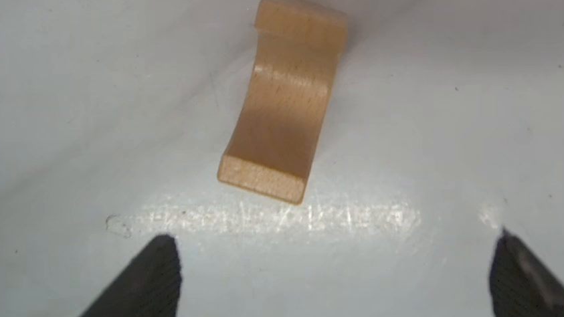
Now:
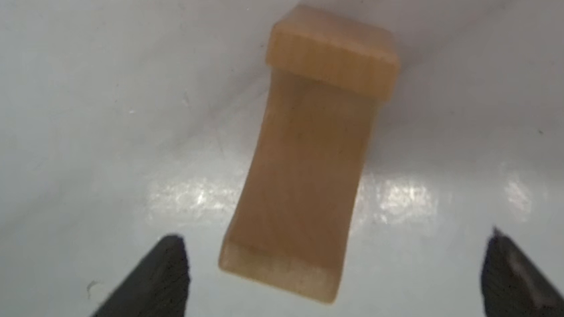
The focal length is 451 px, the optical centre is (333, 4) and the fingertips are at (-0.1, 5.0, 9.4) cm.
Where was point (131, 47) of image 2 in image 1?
[149, 26]
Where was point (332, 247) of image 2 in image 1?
[301, 165]
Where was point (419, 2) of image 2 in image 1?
out of view
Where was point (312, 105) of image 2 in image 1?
[287, 65]
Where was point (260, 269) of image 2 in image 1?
[247, 178]
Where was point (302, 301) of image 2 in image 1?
[277, 207]
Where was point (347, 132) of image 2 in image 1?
[313, 84]
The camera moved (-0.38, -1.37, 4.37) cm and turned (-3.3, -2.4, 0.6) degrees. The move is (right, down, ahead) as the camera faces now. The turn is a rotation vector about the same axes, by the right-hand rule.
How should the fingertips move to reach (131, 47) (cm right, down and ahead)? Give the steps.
In image 1: (149, 26)
Lens distortion: small
Corrected for the turn = (149, 26) rotated by (3.3, 2.4, -0.6) degrees = (171, 2)
Parallax in y = 2 - 47 = -45 px
Pixels from centre = 2 - 4 = -2 px
Depth = (focal length * move down - pixels from centre * move ahead) / parallax = (451 * (-1.37) - (-2) * 4.37) / (-45) = (-617.87 - (-8.74)) / (-45) = -609.13 / (-45) = 13.5 cm
Right of the camera = (x - centre x) * depth / focal length = (131 - 333) * 13.5 / 451 = -6.0 cm
Down from the camera = (y - centre y) * depth / focal length = (47 - 4) * 13.5 / 451 = 1.3 cm
From the fingertips = (right, down, depth) - fingertips = (-6.0, 1.3, 13.5) - (-0.1, 5.0, 9.4) = (-5.9, -3.7, 4.1) cm
Between the fingers? no
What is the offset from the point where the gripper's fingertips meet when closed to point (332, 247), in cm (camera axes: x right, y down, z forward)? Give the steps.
In image 1: (301, 165)
Lens distortion: small
Corrected for the turn = (301, 165) rotated by (3.3, 2.4, -0.6) degrees = (322, 136)
Parallax in y = 136 - 247 = -111 px
Pixels from centre = 136 - 4 = 132 px
Depth = (focal length * move down - pixels from centre * move ahead) / parallax = (451 * (-1.37) - 132 * 4.37) / (-111) = (-617.87 - 576.84) / (-111) = -1194.71 / (-111) = 10.8 cm
Right of the camera ~ 0.0 cm
Down from the camera ~ 5.5 cm
From the fingertips = (right, down, depth) - fingertips = (0.0, 5.5, 10.8) - (-0.1, 5.0, 9.4) = (0.1, 0.5, 1.4) cm
Between the fingers? maybe
